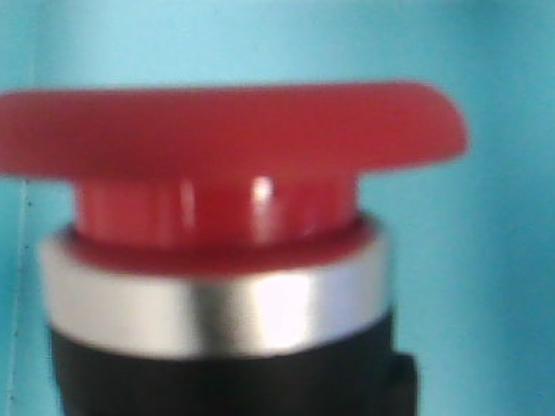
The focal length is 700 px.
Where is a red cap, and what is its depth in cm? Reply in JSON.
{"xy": [172, 168], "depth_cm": 6.1}
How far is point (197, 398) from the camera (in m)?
0.07
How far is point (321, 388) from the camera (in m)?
0.07
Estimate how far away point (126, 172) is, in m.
0.06
